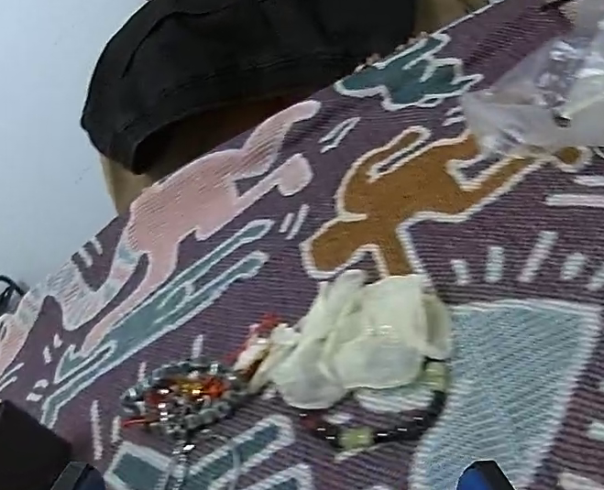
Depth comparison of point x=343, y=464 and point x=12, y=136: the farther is point x=12, y=136.
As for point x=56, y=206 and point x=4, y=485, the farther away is point x=56, y=206.
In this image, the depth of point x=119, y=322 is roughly 43.1 cm.
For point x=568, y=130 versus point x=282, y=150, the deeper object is point x=282, y=150.
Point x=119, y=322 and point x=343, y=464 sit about 26.7 cm from each other.
